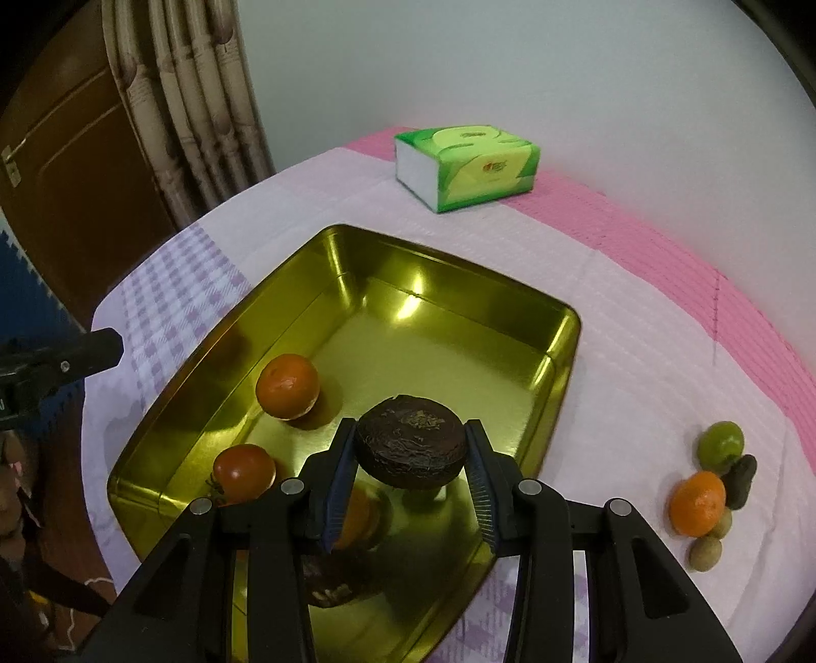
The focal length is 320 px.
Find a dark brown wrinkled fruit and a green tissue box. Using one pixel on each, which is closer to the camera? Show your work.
Dark brown wrinkled fruit: at (411, 449), depth ≈ 10.0 cm
Green tissue box: at (467, 166), depth ≈ 25.6 cm
Compare the depths: 10.0 < 25.6
Answer: dark brown wrinkled fruit
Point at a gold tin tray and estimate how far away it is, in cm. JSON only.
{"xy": [449, 301], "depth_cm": 20.7}
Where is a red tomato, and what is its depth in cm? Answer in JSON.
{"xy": [244, 472], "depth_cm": 13.2}
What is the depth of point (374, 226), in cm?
28.1
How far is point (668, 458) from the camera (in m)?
0.145
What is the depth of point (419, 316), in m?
0.213
